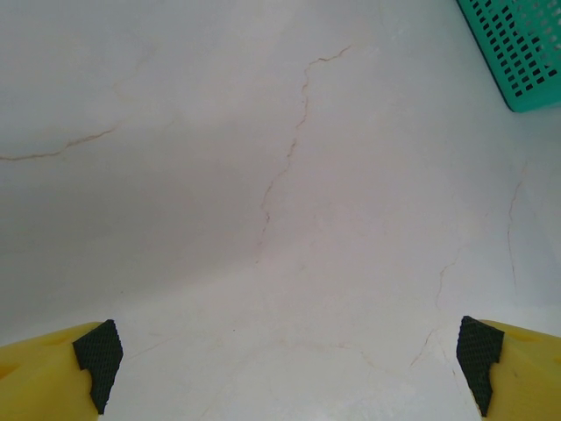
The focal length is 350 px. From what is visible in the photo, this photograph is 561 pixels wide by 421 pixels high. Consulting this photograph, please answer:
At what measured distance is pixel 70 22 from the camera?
0.205m

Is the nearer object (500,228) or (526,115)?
(500,228)

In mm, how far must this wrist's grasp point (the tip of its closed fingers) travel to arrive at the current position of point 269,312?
118

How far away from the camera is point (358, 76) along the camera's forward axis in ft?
1.032

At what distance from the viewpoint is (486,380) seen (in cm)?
8.1

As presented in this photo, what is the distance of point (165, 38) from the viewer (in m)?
0.232

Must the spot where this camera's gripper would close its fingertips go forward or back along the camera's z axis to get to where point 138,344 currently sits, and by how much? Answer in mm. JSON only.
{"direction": "forward", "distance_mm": 78}

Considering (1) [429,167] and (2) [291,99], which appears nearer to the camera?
(2) [291,99]

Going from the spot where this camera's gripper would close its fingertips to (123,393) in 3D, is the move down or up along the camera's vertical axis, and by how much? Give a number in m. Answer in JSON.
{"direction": "down", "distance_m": 0.053}

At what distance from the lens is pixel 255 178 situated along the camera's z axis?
232mm

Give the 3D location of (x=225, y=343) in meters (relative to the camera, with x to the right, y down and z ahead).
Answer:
(-0.031, 0.074, 0.191)

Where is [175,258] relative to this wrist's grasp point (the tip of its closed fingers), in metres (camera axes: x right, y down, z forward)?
(-0.061, -0.008, 0.100)

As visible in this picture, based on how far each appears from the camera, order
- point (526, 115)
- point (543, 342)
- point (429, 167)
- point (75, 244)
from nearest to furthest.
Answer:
point (543, 342), point (75, 244), point (429, 167), point (526, 115)

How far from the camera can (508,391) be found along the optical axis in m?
0.074

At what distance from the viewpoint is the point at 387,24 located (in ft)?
1.192

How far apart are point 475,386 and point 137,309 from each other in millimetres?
153

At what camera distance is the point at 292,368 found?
0.204m

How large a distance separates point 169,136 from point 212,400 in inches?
6.01

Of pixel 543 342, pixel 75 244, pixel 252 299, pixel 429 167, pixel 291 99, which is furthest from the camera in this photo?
pixel 429 167

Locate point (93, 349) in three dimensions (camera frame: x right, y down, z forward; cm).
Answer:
(-4.6, 3.4, 8.3)

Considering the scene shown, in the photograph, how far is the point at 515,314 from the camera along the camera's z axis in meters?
0.315

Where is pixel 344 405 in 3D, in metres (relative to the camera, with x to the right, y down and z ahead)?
(0.040, 0.122, 0.213)

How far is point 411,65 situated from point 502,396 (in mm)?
355

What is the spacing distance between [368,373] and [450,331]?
0.089 meters

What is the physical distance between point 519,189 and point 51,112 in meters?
0.442

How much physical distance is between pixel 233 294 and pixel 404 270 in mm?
141

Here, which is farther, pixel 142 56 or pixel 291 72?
pixel 291 72
